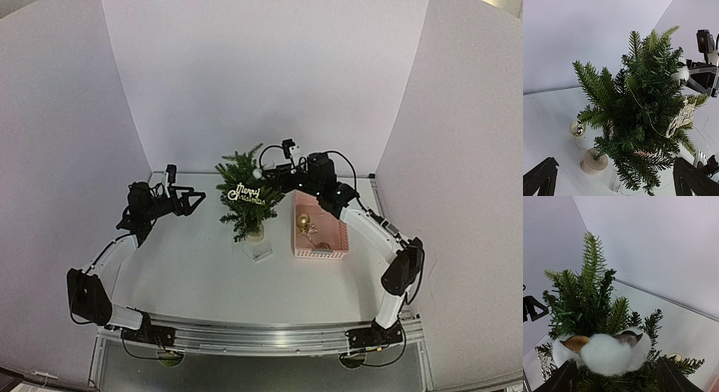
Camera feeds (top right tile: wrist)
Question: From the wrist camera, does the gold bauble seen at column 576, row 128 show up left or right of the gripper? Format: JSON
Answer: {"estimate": "left"}

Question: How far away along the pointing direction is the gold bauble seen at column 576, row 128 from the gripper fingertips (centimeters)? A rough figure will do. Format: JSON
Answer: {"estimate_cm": 28}

